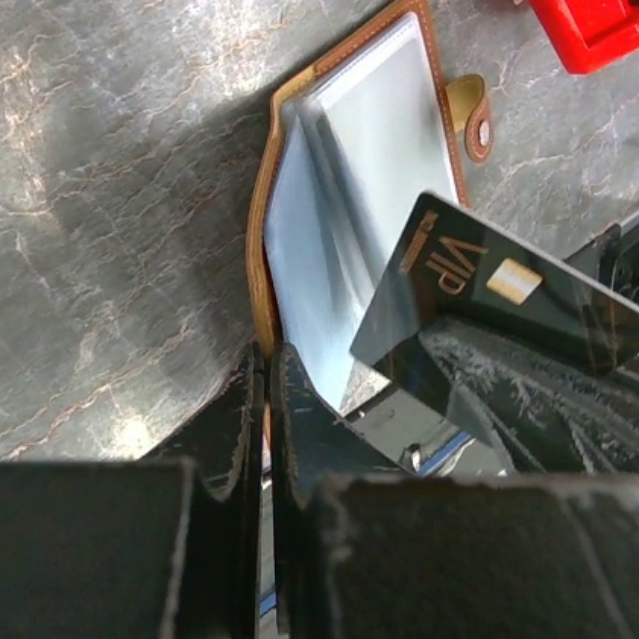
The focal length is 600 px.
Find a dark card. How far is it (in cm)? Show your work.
Position in the image: (454, 264)
Opposite edges: (384, 271), (600, 373)
Apparent size = √((600 - 384)² + (373 - 271)²) = 239 px
Actual size ≈ 5.4 cm
Distance = focal length × actual size / apparent size = 600 × 5.4 / 239 = 13.6 cm
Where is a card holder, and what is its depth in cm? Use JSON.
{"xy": [366, 123], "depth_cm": 20.4}
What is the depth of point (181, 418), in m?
0.198
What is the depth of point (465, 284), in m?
0.138
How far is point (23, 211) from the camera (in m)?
0.147
